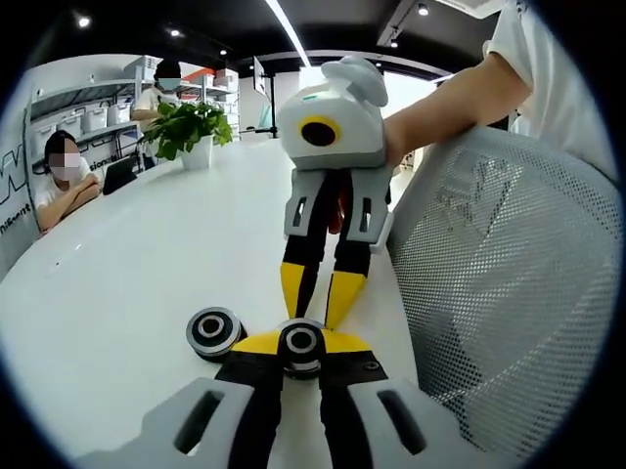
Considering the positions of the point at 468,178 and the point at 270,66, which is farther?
the point at 270,66

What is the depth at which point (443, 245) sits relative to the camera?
0.18 m

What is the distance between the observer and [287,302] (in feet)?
0.49

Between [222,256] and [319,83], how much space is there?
203 millimetres

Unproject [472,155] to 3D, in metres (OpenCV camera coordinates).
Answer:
(0.189, -0.095, 0.168)

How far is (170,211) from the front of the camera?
0.35 metres

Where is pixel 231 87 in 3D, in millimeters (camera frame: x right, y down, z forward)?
(-1714, -3336, 3445)

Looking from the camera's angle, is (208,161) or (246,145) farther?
(246,145)

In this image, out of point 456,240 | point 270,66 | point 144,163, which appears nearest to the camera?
point 456,240

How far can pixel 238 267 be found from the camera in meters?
0.21

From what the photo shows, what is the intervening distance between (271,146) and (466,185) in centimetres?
121.2

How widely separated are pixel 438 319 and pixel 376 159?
5.80 inches

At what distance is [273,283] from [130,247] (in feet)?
0.83

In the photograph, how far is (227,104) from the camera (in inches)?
139.86

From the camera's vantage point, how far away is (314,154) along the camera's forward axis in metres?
0.14

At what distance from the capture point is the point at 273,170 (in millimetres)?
590

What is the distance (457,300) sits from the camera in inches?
5.63
